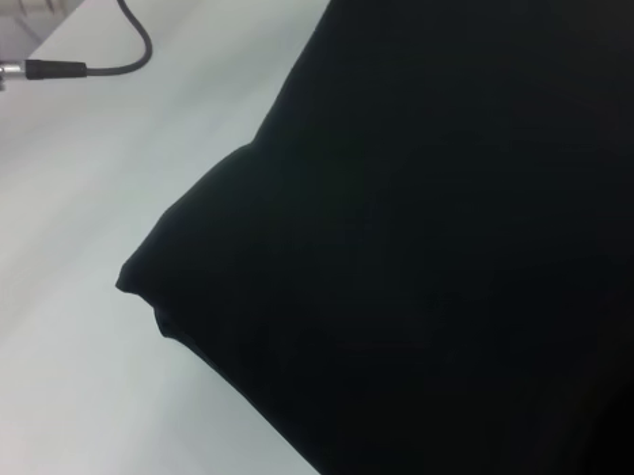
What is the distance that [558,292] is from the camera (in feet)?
0.903

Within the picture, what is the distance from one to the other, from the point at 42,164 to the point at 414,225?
341 millimetres

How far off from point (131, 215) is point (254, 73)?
0.111 meters

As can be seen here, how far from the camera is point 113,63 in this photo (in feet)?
2.037

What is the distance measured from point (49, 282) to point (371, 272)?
0.228 m

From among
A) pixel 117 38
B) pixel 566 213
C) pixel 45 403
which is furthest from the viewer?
pixel 117 38

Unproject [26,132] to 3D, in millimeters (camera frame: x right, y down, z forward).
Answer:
(-216, -78, 629)

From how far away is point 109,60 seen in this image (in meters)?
0.628

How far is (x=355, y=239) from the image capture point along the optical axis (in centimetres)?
33.9

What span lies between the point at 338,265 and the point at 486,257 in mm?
63

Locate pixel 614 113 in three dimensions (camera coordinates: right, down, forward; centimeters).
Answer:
(11.3, -4.7, 31.2)

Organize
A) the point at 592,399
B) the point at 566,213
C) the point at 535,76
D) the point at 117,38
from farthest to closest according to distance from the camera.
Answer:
the point at 117,38 > the point at 535,76 > the point at 566,213 > the point at 592,399

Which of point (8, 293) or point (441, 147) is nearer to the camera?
point (441, 147)

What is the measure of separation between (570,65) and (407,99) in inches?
2.84

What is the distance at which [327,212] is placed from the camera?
0.356m

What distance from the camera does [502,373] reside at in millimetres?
266

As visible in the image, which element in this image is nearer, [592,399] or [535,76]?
[592,399]

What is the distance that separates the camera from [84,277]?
45.5cm

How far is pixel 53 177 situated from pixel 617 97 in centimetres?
37.5

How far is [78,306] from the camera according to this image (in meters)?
0.440

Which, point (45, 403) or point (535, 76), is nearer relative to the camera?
point (535, 76)

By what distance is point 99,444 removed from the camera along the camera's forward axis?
0.360 meters

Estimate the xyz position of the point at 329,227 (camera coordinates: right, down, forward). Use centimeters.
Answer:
(0.5, -0.4, 35.0)
